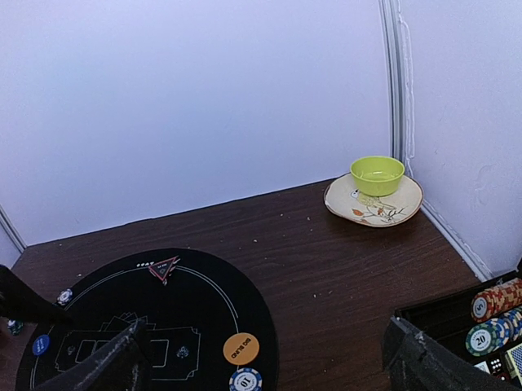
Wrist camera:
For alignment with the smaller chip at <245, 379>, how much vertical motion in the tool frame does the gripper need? A correction of 0.229 m down.
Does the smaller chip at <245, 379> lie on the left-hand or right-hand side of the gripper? My answer: left.
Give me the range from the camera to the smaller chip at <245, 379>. Maybe 0.279 m.
